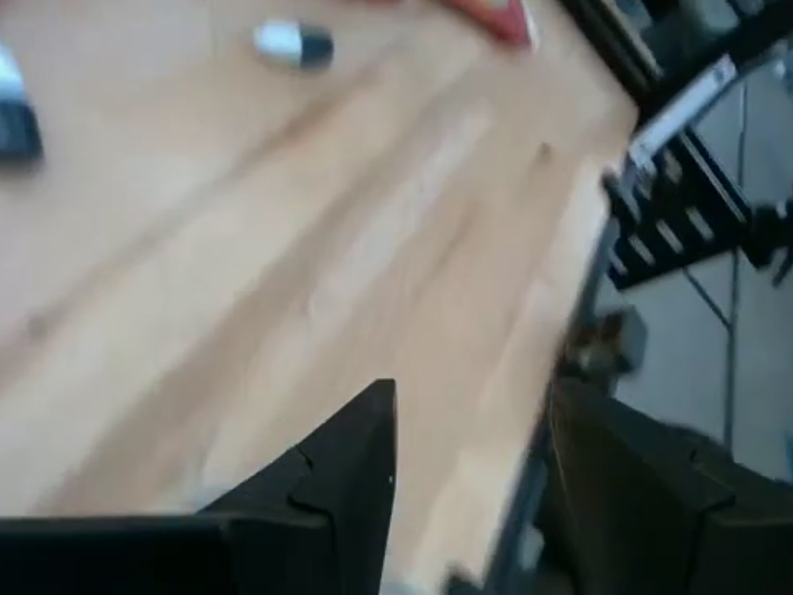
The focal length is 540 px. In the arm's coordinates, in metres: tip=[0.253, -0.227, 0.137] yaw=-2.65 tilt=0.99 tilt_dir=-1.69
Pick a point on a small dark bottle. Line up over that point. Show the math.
Small dark bottle: at (9, 129)
Spot straight below the gripper: (208, 461)
Offset right in the picture ≈ -0.091 m
Offset up in the picture ≈ 0.107 m
Picture right, in the arm's axes = (cos(yaw), sin(yaw)) = (cos(-2.65), sin(-2.65)) = (-0.882, -0.472)
Picture up, in the arm's axes = (-sin(yaw), cos(yaw)) = (0.472, -0.882)
Move = offset right * picture right + offset up * picture up = -0.091 * (-0.882, -0.472) + 0.107 * (0.472, -0.882) = (0.131, -0.051) m
Goal = tip + move = (0.253, -0.227) + (0.131, -0.051) = (0.384, -0.278) m
Distance to move = sqrt(0.131^2 + (-0.051)^2) = 0.141 m
Already lined up (within 0.02 m)? 0.141 >= 0.02, so no
